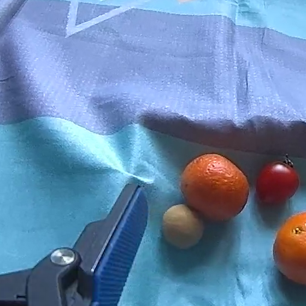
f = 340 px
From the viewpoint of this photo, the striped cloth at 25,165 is 0.229 meters away.
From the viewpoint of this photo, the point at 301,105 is 0.229 meters away.
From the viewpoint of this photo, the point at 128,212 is 0.108 meters away.
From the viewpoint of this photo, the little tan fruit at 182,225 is 0.193 meters away.
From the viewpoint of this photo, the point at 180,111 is 0.225 meters away.
